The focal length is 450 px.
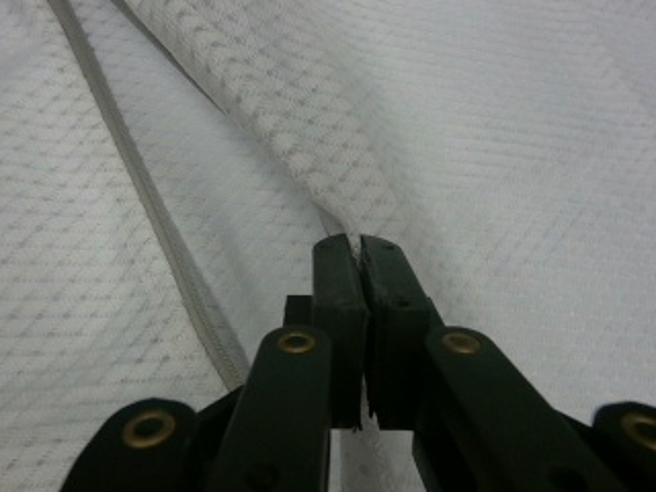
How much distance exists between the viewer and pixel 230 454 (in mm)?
51

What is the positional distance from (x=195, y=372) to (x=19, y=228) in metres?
0.078

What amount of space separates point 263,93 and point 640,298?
0.166 meters

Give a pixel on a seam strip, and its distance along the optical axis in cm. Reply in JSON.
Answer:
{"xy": [148, 206], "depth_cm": 15.5}

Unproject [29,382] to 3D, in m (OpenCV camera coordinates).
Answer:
(-0.091, 0.042, 0.133)

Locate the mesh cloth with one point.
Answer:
[497, 132]

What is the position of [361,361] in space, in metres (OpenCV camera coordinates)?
(0.006, 0.021, 0.080)

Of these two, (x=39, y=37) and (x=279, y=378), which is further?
(x=39, y=37)

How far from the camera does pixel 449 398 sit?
63mm

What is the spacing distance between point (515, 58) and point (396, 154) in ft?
0.263

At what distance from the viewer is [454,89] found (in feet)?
0.640

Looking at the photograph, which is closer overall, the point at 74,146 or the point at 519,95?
the point at 74,146

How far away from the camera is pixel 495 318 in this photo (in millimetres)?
167

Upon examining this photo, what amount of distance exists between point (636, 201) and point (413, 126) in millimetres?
100

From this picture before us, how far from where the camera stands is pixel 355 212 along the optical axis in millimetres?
152

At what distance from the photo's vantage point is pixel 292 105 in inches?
6.47

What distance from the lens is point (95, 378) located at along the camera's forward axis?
13.7cm

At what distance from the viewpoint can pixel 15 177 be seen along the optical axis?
15.0 centimetres
